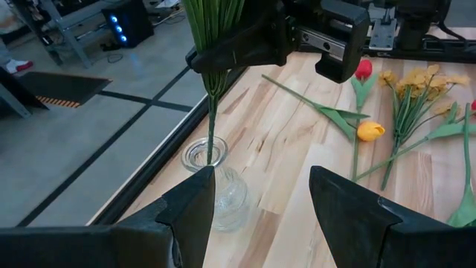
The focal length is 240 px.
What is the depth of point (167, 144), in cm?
45.1
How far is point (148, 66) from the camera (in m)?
2.727
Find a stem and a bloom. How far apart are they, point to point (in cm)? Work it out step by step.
Stem: pixel (425, 138), depth ≈ 38.3 cm
Bloom: pixel (370, 130), depth ≈ 38.6 cm
Difference across the image ≈ 8.9 cm
Depth difference = 38.6 - 38.3 = 0.3 cm
Straight-line distance = √(difference across the image² + depth difference²) = √(8.9² + 0.3²) = 8.9 cm
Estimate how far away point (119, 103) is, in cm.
224.8
